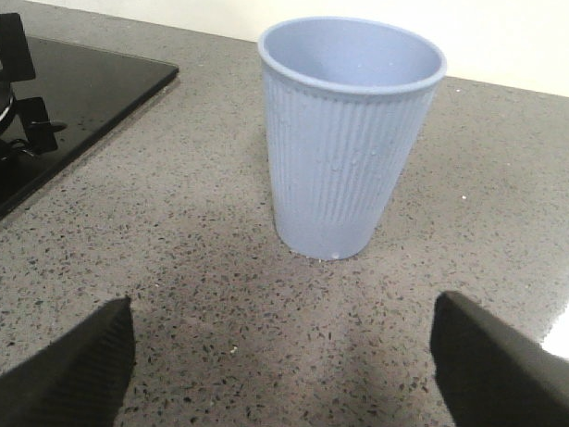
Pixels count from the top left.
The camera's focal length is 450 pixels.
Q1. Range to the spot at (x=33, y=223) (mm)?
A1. 254 millimeters

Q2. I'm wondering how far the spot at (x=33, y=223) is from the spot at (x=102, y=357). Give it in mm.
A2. 191 millimeters

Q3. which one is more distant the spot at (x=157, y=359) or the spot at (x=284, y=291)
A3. the spot at (x=284, y=291)

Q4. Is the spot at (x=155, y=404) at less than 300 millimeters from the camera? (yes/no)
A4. yes

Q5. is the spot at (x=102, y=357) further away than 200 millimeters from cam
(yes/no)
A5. no

